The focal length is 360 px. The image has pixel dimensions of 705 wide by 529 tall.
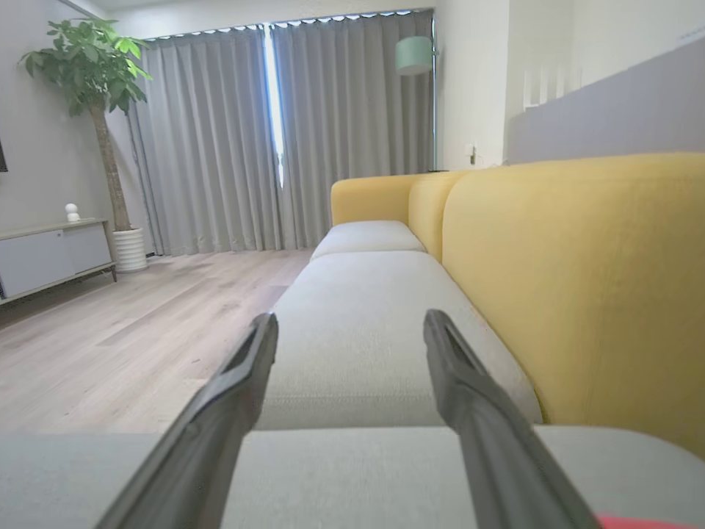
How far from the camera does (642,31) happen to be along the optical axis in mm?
1147

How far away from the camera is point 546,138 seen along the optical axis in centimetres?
130.1

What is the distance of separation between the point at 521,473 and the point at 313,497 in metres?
0.325

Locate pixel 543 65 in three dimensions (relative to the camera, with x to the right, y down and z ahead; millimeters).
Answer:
(804, -838, 1578)

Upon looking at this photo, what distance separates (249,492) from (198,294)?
7.171 feet

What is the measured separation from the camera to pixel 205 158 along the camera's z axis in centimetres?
360.3

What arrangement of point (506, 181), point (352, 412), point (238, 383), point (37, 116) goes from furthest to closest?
point (37, 116) > point (506, 181) > point (352, 412) > point (238, 383)

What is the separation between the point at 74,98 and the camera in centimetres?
277.2

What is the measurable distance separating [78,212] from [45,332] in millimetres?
1399

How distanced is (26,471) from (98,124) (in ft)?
10.841

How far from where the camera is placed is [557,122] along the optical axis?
1216mm

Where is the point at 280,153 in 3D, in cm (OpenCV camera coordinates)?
(-69.1, -106.5, 356.2)

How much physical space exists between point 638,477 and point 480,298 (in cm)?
62.8

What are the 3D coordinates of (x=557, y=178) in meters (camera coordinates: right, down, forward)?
(0.369, -0.155, 0.666)

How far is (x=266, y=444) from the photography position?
408 mm

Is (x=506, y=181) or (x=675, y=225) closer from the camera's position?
(x=675, y=225)

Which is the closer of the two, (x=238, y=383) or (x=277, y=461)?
(x=238, y=383)

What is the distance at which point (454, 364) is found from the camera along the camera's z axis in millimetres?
86

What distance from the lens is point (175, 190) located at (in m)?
3.675

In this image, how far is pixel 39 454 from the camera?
0.404 metres

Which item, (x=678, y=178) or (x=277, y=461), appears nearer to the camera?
(x=277, y=461)

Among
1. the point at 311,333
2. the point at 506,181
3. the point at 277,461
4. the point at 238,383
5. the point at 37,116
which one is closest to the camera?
the point at 238,383

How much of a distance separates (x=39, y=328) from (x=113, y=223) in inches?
59.99
